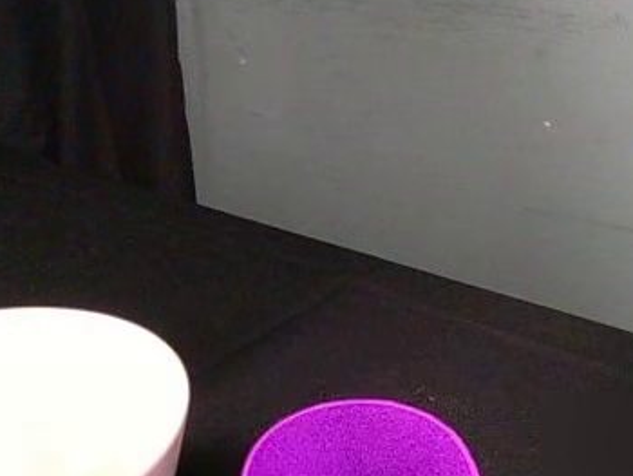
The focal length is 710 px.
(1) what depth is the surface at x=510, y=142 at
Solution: 71 cm
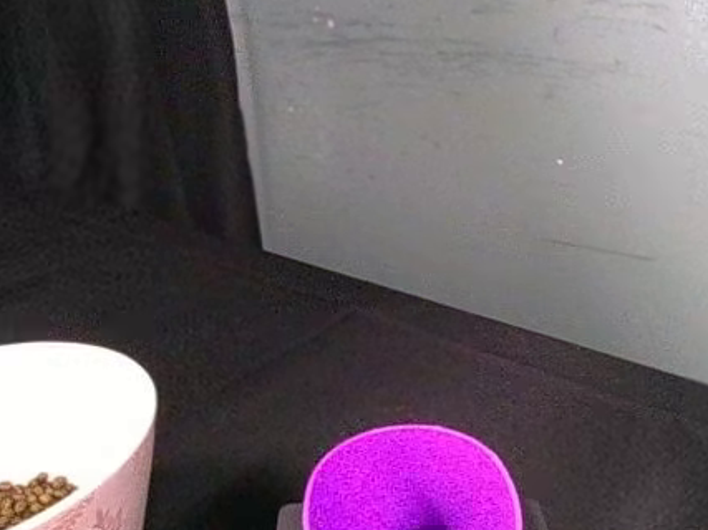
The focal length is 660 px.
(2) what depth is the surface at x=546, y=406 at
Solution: 35 cm
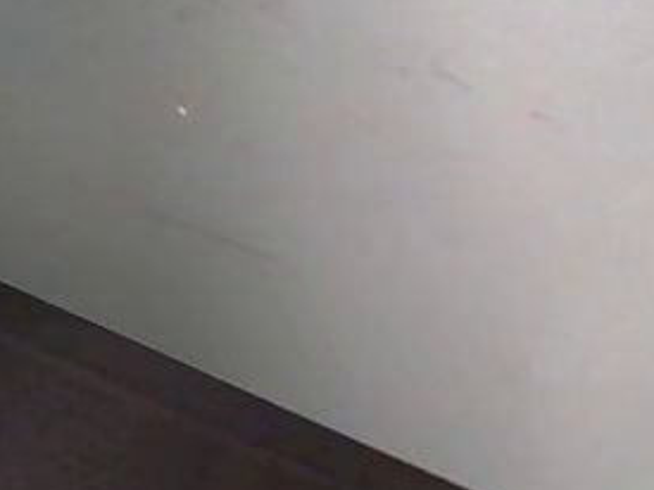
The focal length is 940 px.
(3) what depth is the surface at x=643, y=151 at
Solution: 65 cm
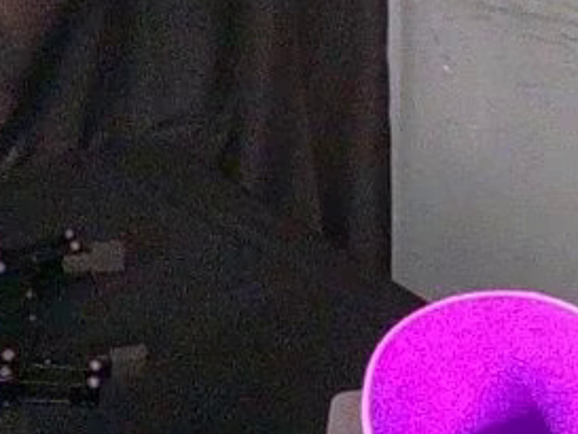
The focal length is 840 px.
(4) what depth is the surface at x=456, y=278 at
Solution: 108 cm
